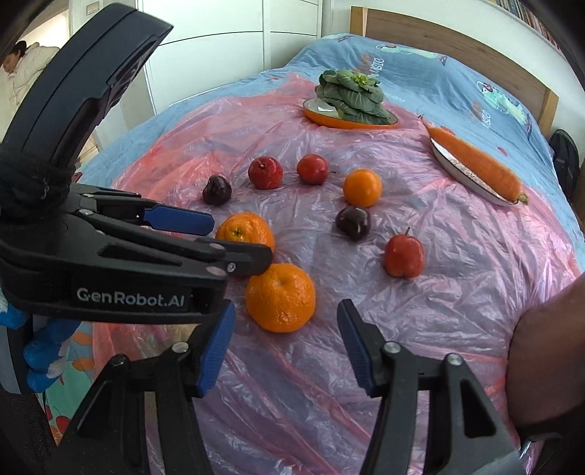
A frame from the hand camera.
Where along the depth axis is the spot at pixel column 245, row 255, counting from the camera? Report lengths in cm.
Answer:
11.8
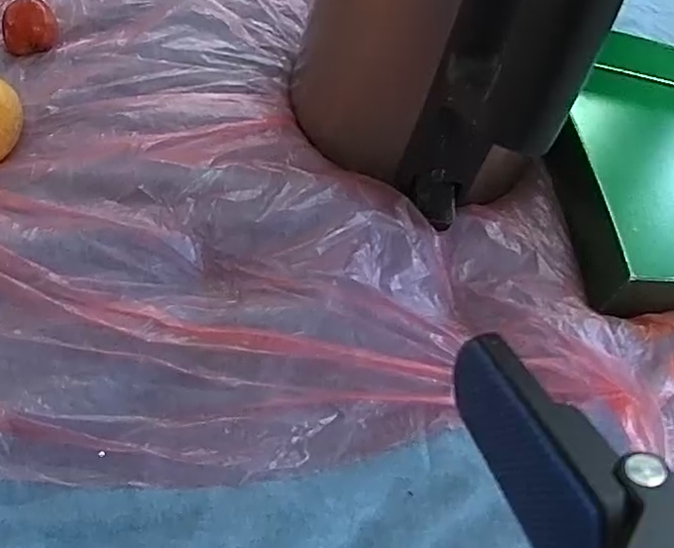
Where along the depth axis is the spot at pixel column 299, row 230, counting from the camera? Report lengths in cm.
Answer:
25.4
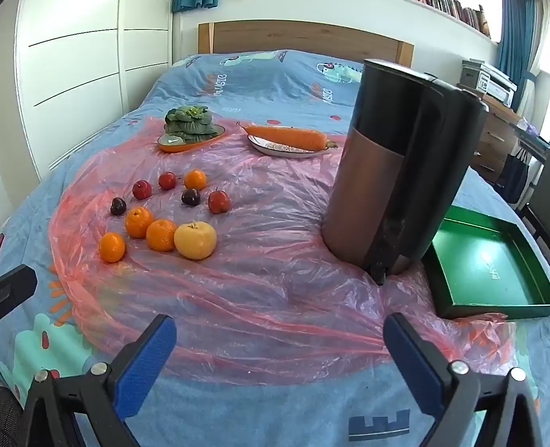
Where along the depth axis is the spot at pixel column 308, row 119, counting from the camera? Report lengths in cm.
Answer:
75.1
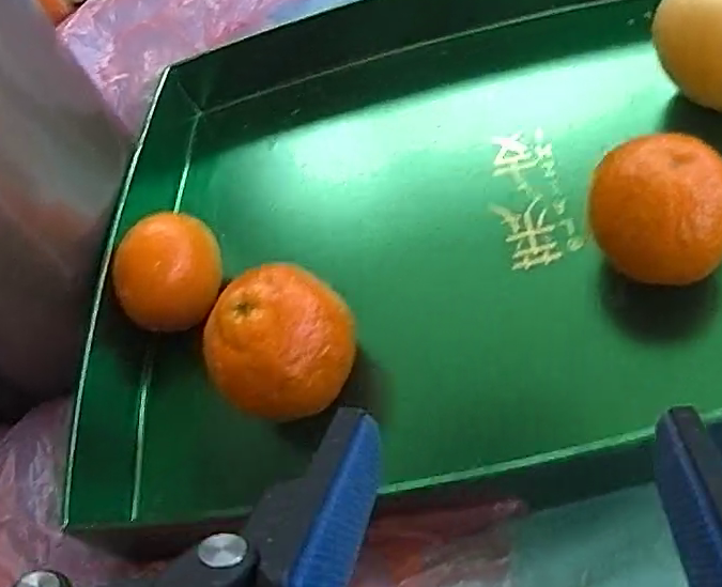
Where along the depth axis is the spot at pixel column 554, row 0, counting from the camera? Report lengths in cm.
Answer:
27.0
